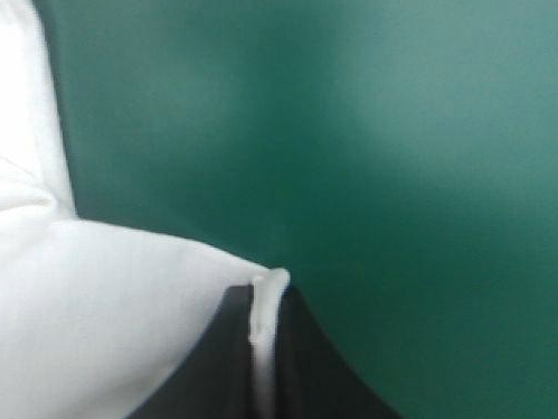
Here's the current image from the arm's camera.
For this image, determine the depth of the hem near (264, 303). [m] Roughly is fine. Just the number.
0.11
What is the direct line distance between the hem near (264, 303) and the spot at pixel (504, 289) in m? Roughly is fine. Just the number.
0.05
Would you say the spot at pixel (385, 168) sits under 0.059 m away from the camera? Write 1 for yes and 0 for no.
0
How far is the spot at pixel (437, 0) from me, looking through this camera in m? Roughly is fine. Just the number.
0.10
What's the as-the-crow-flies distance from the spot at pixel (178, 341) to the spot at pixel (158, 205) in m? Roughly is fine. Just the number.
0.03
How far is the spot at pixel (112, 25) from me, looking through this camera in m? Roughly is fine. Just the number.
0.10
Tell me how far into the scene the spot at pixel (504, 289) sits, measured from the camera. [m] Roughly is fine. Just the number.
0.12
